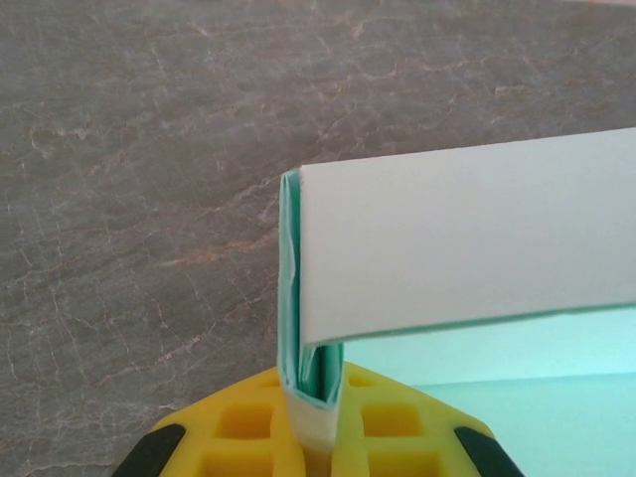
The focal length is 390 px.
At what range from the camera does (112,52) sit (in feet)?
0.993

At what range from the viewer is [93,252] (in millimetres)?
227

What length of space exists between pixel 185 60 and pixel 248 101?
0.066 m

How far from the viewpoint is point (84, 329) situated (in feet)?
0.677

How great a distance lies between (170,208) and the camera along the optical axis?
0.810ft

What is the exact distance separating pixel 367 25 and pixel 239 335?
0.307 m

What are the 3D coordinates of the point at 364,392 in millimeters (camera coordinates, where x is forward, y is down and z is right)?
(76, 30, 10)

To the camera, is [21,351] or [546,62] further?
[546,62]

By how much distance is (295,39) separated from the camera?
340 millimetres

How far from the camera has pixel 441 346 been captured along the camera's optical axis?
143 mm

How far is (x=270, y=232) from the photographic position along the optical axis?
24.9 centimetres

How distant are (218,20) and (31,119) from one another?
171 millimetres

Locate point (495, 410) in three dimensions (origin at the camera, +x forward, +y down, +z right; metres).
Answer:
(0.141, 0.062, 0.066)

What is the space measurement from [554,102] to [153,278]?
0.365 metres

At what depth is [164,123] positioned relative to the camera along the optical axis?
27.7 cm

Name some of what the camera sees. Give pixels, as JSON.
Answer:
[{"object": "paper box", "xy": [467, 238]}]

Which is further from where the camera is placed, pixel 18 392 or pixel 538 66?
pixel 538 66
